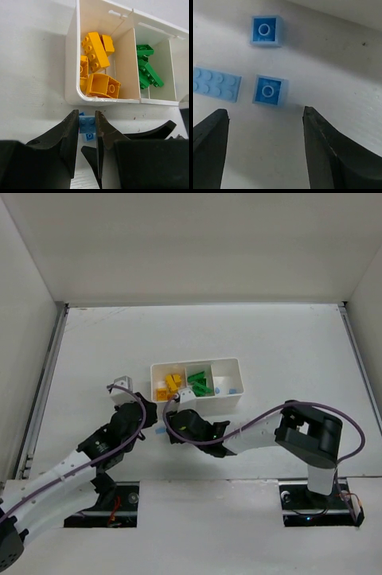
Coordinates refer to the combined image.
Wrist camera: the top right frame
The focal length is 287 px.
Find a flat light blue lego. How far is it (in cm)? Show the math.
Pixel: (217, 83)
Edge pixels: (212, 97), (217, 71)
Size in pixels = √((217 − 212)² + (97 − 71)²) = 26 px
Actual size ≈ 1.6 cm
Depth = focal length × actual size ÷ size in pixels = 287 × 1.6 ÷ 26 = 17.7 cm
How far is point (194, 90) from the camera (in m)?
0.17
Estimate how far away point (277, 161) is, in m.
0.16
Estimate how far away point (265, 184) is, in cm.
16.1
